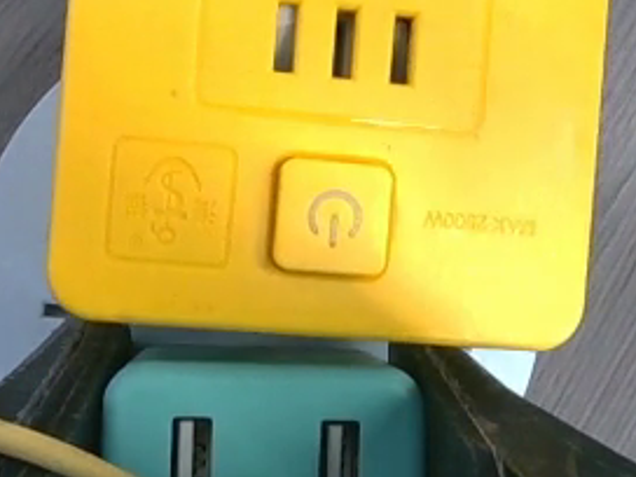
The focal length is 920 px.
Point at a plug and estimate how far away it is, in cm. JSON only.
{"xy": [335, 66], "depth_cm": 10.0}
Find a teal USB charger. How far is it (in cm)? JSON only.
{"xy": [293, 447], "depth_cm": 11.0}
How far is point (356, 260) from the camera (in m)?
0.097
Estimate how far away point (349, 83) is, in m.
0.098
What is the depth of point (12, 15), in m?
0.185
